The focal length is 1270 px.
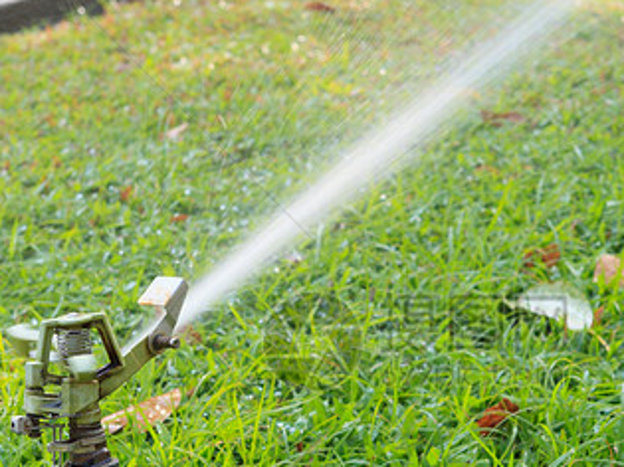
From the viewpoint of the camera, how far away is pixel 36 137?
3923 millimetres

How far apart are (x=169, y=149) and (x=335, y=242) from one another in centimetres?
79

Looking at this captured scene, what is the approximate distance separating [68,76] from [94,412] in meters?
2.89

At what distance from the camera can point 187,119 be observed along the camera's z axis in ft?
13.0

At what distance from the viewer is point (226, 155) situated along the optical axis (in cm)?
372

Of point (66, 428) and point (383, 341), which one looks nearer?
point (66, 428)

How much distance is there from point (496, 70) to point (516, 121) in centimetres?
58

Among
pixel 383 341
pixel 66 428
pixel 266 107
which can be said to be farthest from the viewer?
pixel 266 107

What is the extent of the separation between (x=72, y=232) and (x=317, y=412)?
111 centimetres

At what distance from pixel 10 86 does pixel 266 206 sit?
4.53 ft

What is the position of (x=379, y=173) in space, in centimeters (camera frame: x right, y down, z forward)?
(19, -17, 360)

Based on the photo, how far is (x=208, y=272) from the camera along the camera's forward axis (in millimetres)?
2976

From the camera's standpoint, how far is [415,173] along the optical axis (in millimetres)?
3537

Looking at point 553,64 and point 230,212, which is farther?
point 553,64

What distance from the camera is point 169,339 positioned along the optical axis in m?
1.66

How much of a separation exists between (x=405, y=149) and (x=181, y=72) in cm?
91

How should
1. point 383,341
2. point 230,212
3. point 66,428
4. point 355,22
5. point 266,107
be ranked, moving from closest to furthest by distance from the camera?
point 66,428, point 383,341, point 230,212, point 266,107, point 355,22

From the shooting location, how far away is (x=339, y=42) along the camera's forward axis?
15.0 ft

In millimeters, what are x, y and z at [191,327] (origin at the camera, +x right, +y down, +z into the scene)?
(-264, 208, 2820)

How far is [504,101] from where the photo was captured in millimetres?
4077

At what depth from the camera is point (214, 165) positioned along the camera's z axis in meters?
3.64

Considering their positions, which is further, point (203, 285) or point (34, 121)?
point (34, 121)

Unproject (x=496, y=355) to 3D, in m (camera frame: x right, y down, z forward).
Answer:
(0.38, 0.25, 2.62)
